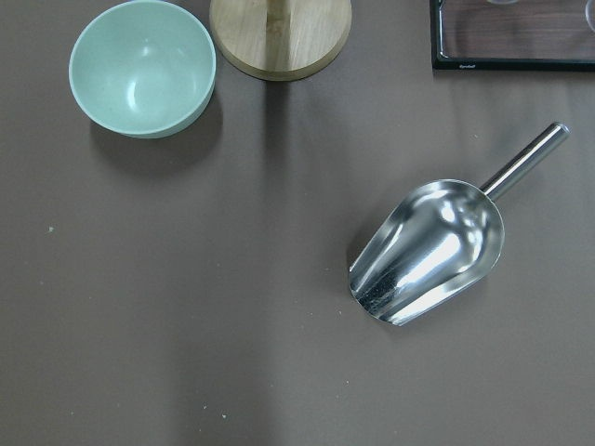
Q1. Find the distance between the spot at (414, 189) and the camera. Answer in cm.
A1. 43.3 cm or so.

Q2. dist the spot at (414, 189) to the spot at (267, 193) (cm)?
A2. The distance is about 14.8 cm.

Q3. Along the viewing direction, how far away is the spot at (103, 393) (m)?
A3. Approximately 0.400 m.

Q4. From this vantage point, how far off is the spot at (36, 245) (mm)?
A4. About 423 mm from the camera.

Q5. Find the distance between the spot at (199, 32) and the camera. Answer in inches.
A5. I'd estimate 16.0 in.

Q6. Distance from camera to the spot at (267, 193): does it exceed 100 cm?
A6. no

